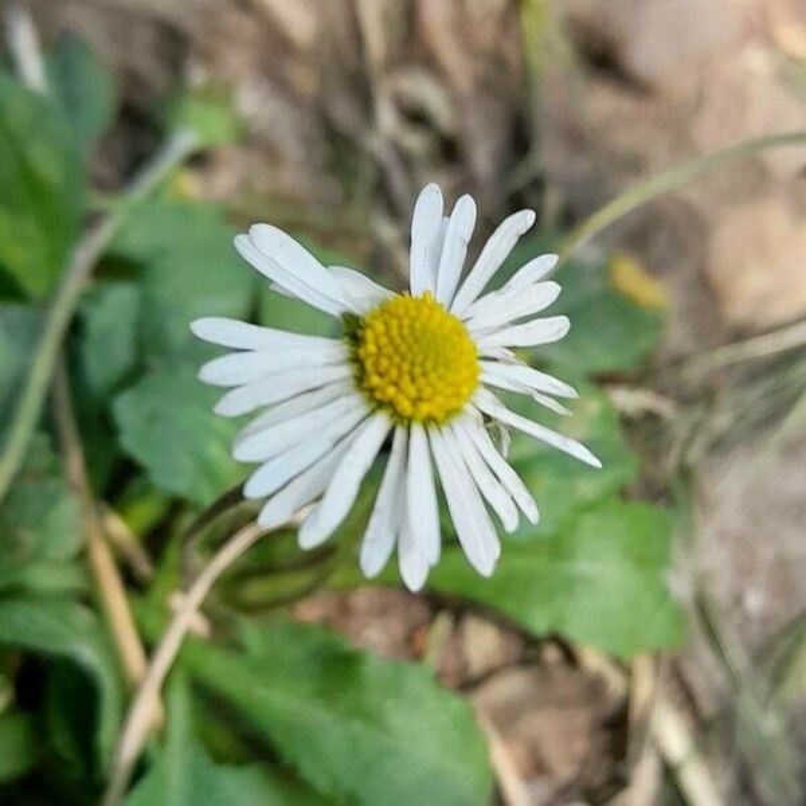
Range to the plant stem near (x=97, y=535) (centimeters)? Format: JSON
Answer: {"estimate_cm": 13.7}
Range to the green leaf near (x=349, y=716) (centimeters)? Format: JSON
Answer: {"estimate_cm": 13.3}
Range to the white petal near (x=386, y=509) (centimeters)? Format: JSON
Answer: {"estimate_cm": 10.1}
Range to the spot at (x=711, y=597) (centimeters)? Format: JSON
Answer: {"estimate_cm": 15.6}
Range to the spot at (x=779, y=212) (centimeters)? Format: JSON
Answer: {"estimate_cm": 17.1}
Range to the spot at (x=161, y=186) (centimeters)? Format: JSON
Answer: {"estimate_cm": 16.5}
